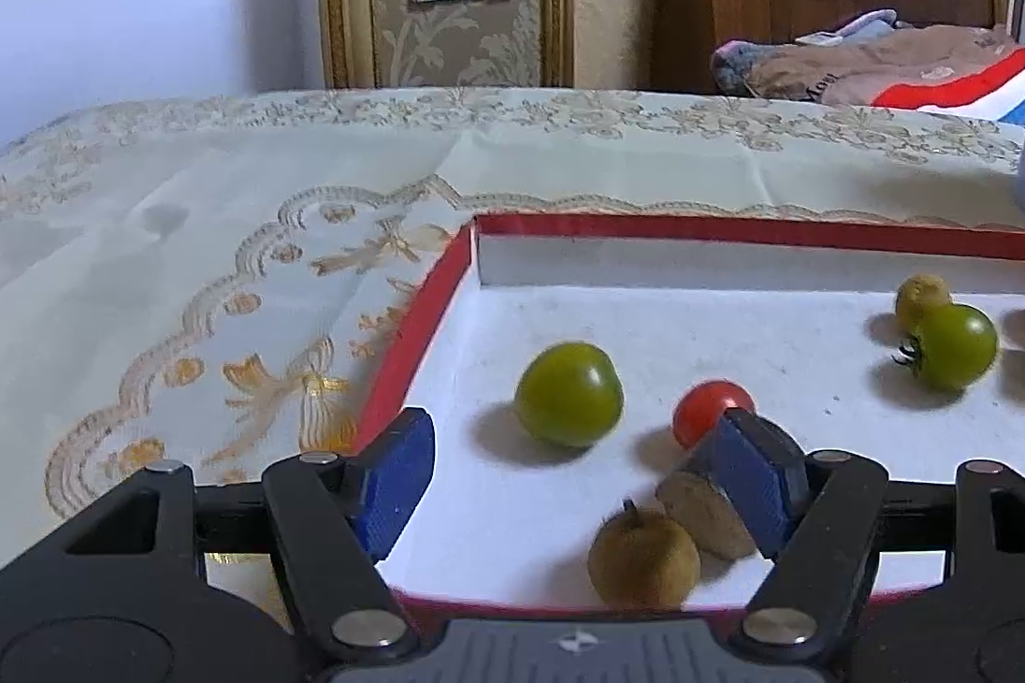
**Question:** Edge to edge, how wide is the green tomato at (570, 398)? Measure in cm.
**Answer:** 3.5 cm

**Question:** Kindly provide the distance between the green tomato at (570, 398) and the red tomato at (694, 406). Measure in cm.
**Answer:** 4.0 cm

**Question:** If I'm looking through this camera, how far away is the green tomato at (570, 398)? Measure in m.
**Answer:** 0.217 m

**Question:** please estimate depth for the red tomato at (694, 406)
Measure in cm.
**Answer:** 21.9 cm

